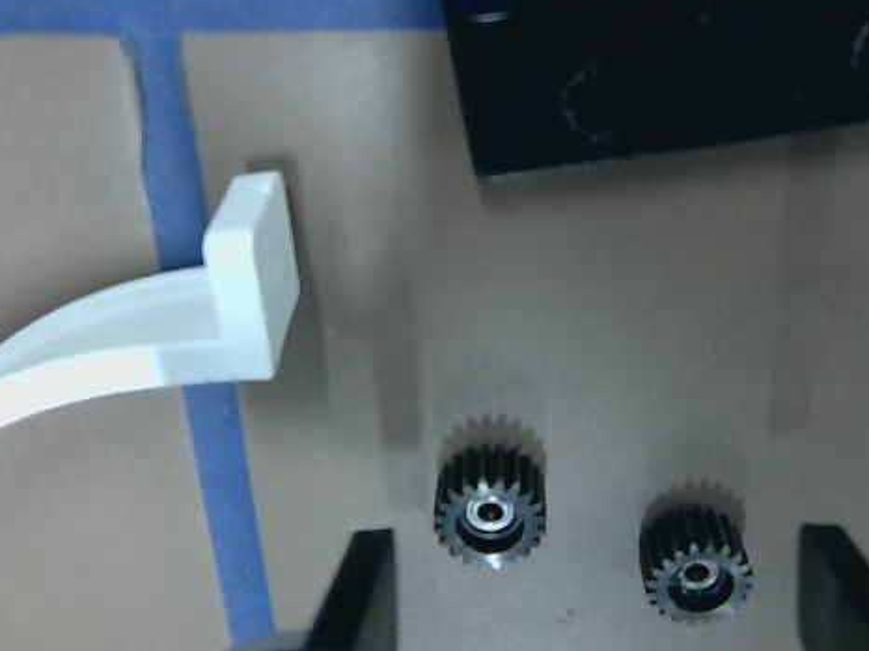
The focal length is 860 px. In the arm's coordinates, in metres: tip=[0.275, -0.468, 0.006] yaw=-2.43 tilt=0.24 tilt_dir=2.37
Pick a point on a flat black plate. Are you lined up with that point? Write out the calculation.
Flat black plate: at (746, 10)
Where the gripper would land: (586, 503)
Error right in the picture ≈ 0.023 m
Error up in the picture ≈ 0.099 m
Picture right, in the arm's axes = (cos(yaw), sin(yaw)) = (cos(-2.43), sin(-2.43)) = (-0.757, -0.653)
Picture up, in the arm's axes = (-sin(yaw), cos(yaw)) = (0.653, -0.757)
Move = error right · picture right + error up · picture up = 0.023 · (-0.757, -0.653) + 0.099 · (0.653, -0.757) = (0.047, -0.090) m
New position = tip + move = (0.275, -0.468) + (0.047, -0.090) = (0.322, -0.558) m
Distance to move = √(0.047² + (-0.090)²) = 0.102 m
Lined up (within 0.02 m)? 0.102 ≥ 0.02, so no
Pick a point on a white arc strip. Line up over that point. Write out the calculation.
White arc strip: at (94, 346)
Where the gripper would land: (586, 503)
Error right in the picture ≈ -0.081 m
Error up in the picture ≈ 0.050 m
Picture right, in the arm's axes = (cos(yaw), sin(yaw)) = (cos(-2.43), sin(-2.43)) = (-0.757, -0.653)
Picture up, in the arm's axes = (-sin(yaw), cos(yaw)) = (0.653, -0.757)
Move = error right · picture right + error up · picture up = -0.081 · (-0.757, -0.653) + 0.050 · (0.653, -0.757) = (0.094, 0.015) m
New position = tip + move = (0.275, -0.468) + (0.094, 0.015) = (0.369, -0.453) m
Distance to move = √(0.094² + 0.015²) = 0.095 m
Lined up already (within 0.02 m)? 0.095 ≥ 0.02, so no
